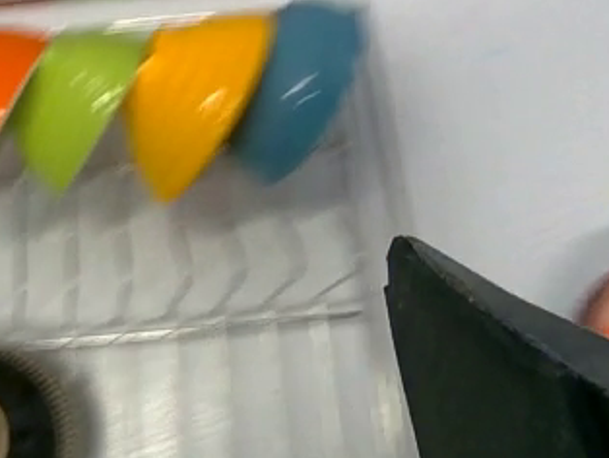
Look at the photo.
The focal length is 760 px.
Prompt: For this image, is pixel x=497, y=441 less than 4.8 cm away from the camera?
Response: no

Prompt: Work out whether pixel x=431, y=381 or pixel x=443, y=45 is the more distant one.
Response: Of the two, pixel x=431, y=381 and pixel x=443, y=45, the farther is pixel x=443, y=45.

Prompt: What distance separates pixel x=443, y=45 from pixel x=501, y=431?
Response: The straight-line distance between pixel x=443, y=45 and pixel x=501, y=431 is 48.4 cm.

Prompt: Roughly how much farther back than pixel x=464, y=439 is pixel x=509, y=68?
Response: The distance from the camera to pixel x=509, y=68 exceeds that to pixel x=464, y=439 by 43.6 cm.

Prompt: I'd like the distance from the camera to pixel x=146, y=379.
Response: In this image, the depth of pixel x=146, y=379 is roughly 47.1 cm.

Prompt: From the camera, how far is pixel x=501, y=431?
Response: From the viewpoint of this photo, pixel x=501, y=431 is 10.0 cm away.

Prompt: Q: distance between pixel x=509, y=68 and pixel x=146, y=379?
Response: The distance of pixel x=509, y=68 from pixel x=146, y=379 is about 32.6 cm.

